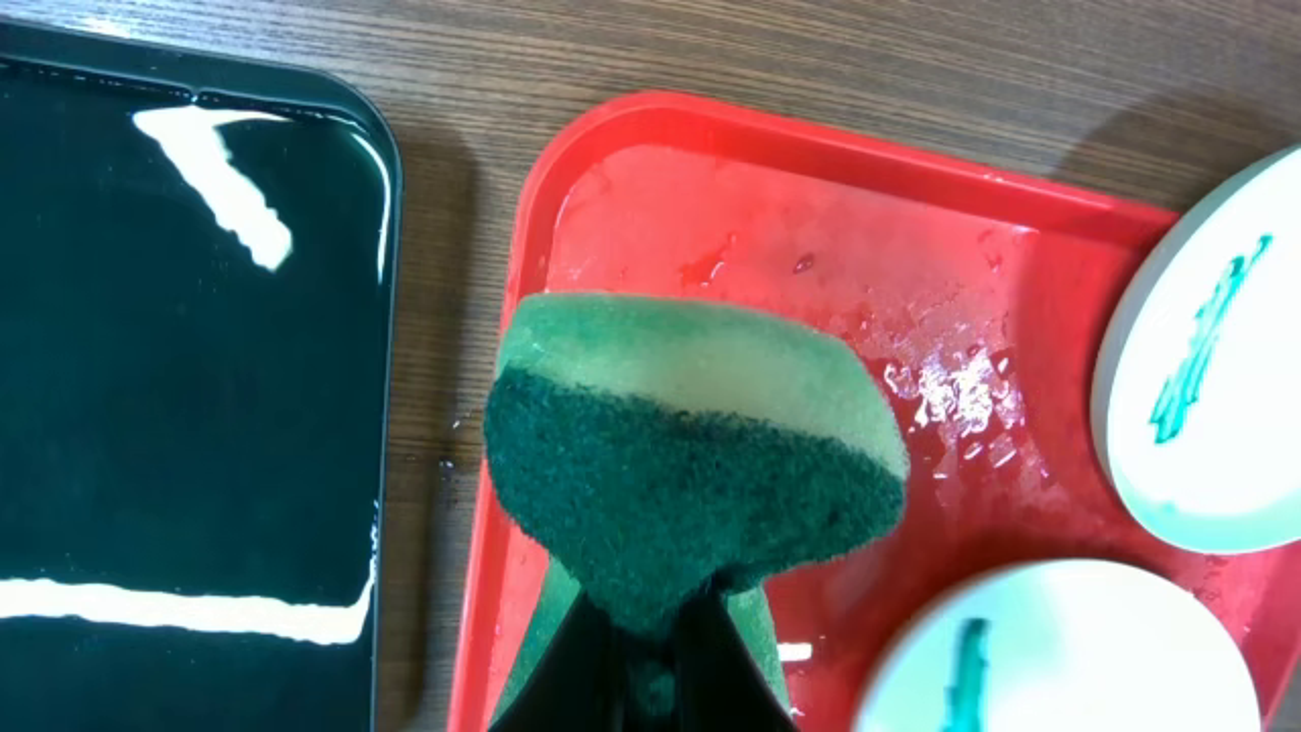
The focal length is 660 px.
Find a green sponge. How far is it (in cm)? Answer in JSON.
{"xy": [698, 458], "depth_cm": 7.3}
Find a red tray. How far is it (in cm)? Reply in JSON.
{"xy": [950, 261], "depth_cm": 25.5}
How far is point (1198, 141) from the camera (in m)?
0.269
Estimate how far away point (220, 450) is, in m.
0.216
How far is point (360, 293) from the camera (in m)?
0.215
